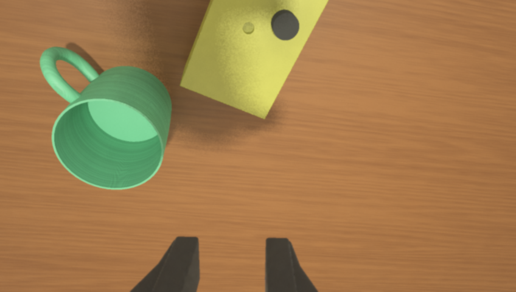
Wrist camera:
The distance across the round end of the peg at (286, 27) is 19 mm.
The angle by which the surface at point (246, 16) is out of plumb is 90°.
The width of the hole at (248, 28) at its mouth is 9 mm.
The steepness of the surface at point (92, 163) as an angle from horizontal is 89°.
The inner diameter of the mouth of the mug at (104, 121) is 77 mm.
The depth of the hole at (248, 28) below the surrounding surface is 6 mm.
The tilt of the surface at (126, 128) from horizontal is 0°.
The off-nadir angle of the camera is 32°.
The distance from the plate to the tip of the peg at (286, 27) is 13 mm.
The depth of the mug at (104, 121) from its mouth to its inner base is 69 mm.
